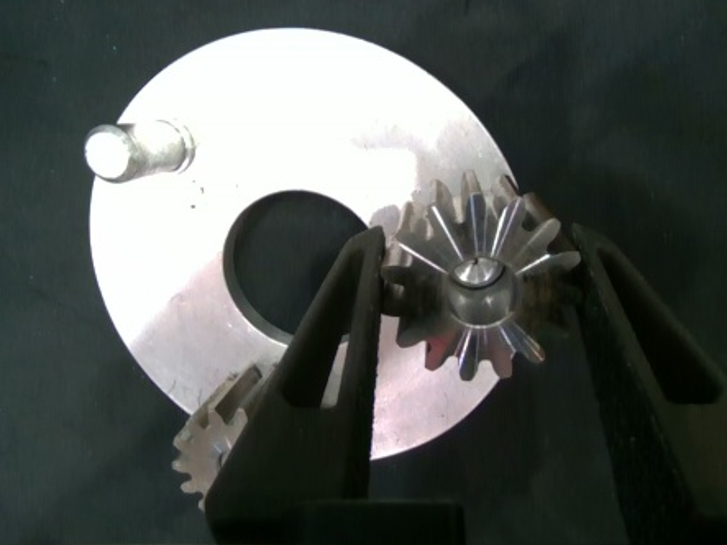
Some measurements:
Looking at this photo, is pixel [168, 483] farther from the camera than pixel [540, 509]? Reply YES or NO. YES
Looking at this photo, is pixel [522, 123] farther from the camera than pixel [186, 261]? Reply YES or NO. NO
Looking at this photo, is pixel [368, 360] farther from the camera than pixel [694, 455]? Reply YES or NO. YES
